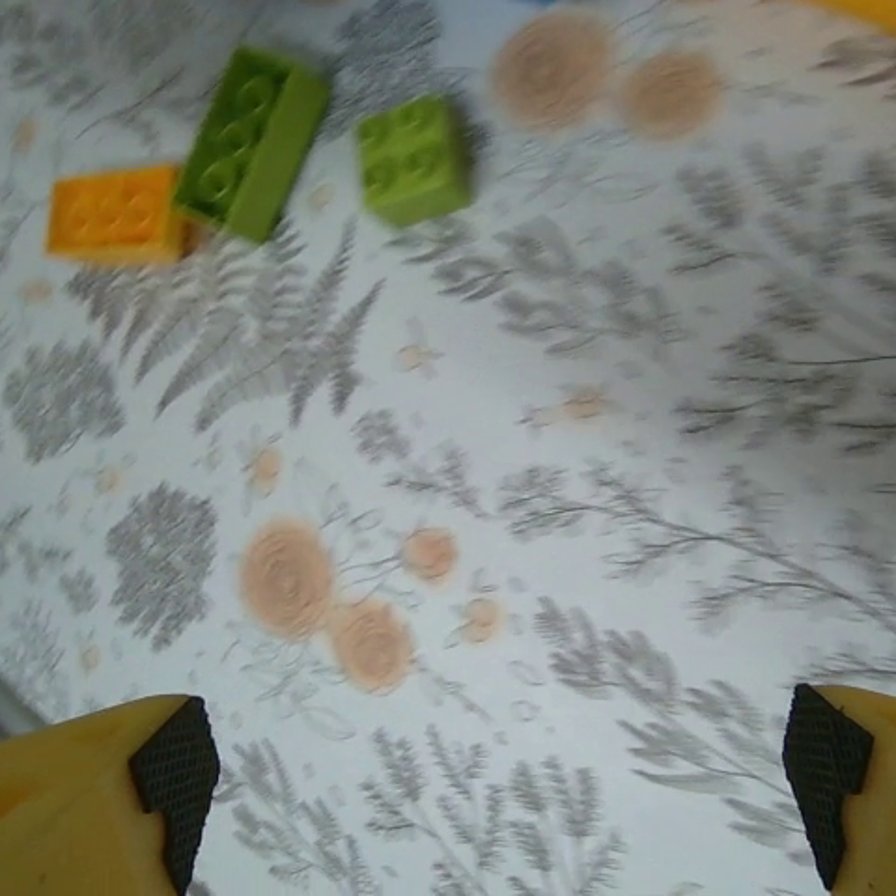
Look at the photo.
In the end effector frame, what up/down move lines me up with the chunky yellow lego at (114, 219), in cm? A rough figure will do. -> up: 3
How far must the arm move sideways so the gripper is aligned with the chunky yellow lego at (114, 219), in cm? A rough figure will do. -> left: 15
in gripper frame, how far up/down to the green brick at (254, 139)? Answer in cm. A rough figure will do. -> up: 6
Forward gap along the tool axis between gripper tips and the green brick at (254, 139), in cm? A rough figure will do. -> 21
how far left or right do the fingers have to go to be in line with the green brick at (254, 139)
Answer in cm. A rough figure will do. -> left: 8
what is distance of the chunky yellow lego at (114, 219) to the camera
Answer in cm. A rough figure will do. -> 28
